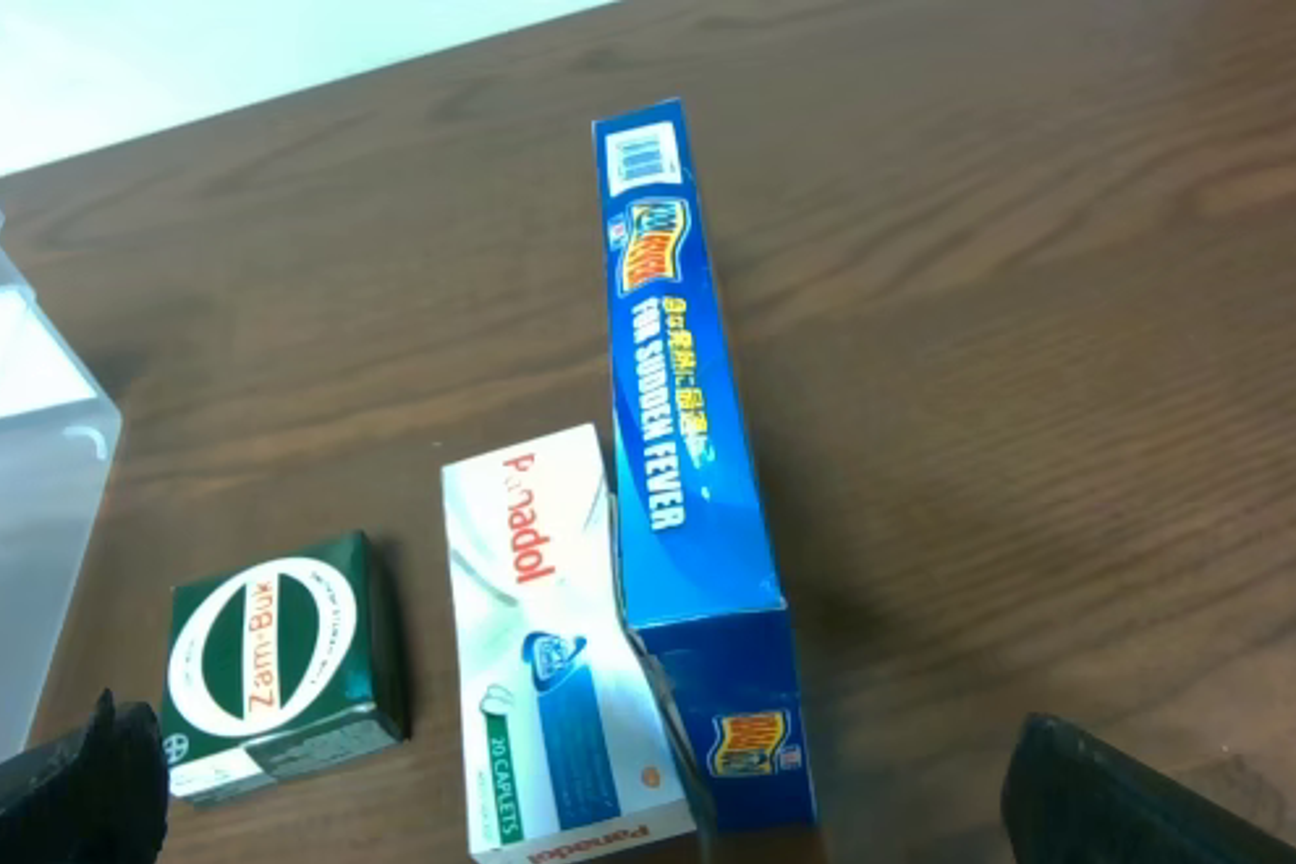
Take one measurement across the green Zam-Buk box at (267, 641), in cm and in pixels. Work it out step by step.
Real size ≈ 6.2 cm
Endpoints: (246, 569), (306, 770)
Apparent size = √((306 - 246)² + (770 - 569)²) = 210 px
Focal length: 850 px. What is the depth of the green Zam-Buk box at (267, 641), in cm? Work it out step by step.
Depth = focal length × real size / apparent size = 850 × 6.2 / 210 = 25.1 cm
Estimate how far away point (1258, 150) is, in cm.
33.5
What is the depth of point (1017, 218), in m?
0.336
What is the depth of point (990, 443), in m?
0.267
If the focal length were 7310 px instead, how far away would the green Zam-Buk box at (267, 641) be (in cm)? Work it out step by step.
Depth = focal length × real size / apparent size = 7310 × 6.2 / 210 = 215.8 cm
